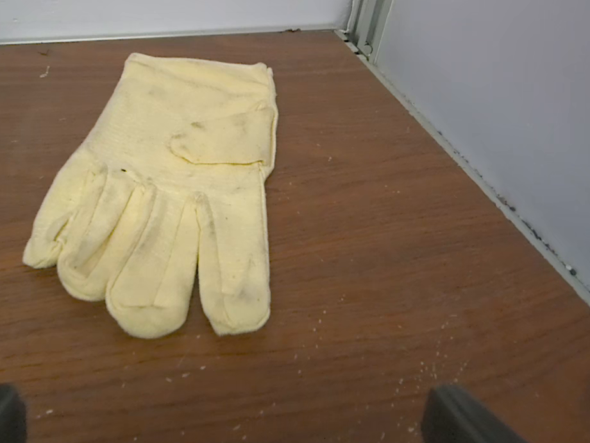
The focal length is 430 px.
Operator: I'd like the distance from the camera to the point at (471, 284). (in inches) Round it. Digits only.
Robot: 11
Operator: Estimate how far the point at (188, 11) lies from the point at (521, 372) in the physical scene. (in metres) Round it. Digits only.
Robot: 0.40
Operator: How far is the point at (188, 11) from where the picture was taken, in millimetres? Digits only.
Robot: 429
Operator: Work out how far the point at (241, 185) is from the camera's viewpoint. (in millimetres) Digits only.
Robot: 276
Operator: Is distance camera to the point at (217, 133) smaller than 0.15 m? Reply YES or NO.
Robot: NO
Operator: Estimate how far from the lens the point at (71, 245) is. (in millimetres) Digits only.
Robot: 212
